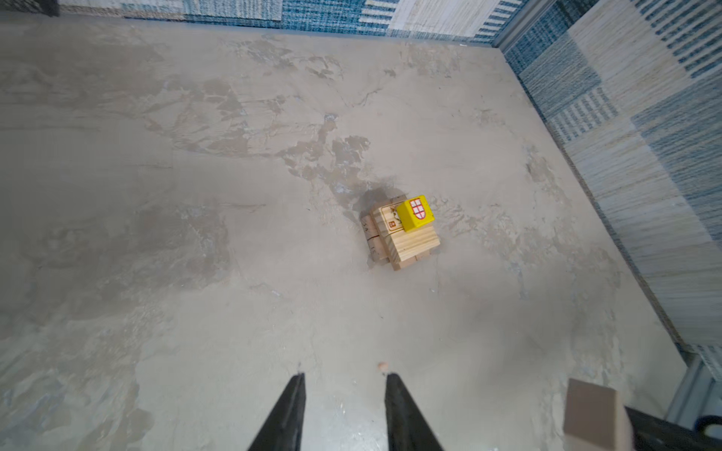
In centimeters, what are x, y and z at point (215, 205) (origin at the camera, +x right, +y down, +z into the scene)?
(-13.4, -1.1, 25.9)

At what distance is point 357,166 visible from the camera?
1.113 feet

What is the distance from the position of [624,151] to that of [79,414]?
0.85 metres

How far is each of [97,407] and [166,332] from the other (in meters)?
0.06

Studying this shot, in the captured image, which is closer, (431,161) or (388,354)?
(388,354)

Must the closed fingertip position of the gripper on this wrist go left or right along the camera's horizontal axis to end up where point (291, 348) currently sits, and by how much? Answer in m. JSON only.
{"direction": "left", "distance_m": 0.052}

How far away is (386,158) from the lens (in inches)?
14.28

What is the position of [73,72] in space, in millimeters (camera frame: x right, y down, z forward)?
(-274, -136, 253)

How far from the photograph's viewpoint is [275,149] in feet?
1.00

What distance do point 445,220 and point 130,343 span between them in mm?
365

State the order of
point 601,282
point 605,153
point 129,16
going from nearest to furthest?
point 129,16 → point 601,282 → point 605,153

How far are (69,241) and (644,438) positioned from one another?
400mm

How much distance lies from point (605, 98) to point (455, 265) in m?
0.50

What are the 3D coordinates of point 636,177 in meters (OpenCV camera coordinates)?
(0.572, -0.074, 0.499)

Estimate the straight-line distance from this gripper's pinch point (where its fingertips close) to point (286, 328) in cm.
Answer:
16.9

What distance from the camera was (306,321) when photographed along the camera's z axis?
0.830 ft

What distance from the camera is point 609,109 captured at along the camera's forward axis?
0.51 metres

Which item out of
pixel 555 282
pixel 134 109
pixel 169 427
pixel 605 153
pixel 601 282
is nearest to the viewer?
pixel 169 427

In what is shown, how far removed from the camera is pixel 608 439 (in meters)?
0.12

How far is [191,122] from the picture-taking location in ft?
0.91

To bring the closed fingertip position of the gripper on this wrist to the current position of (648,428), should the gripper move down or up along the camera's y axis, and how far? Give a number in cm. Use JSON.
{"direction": "down", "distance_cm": 5.0}

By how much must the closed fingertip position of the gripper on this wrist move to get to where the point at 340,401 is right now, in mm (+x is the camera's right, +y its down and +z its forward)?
(-5, 113, 146)

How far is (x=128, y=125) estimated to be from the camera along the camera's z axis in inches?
10.03

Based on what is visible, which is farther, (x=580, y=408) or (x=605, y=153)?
(x=605, y=153)

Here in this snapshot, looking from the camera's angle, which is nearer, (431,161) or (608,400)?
(608,400)

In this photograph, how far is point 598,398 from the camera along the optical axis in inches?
5.07
